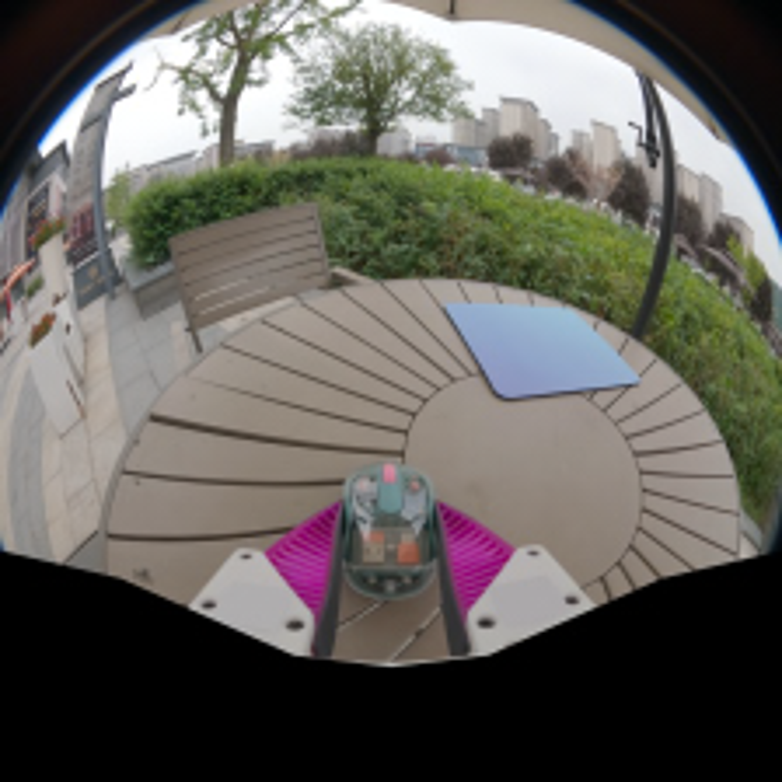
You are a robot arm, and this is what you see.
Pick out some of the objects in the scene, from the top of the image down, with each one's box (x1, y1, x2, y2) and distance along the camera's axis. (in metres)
- brown wooden chair: [168, 202, 360, 353], 0.752 m
- blue rectangular mat: [447, 304, 639, 398], 0.365 m

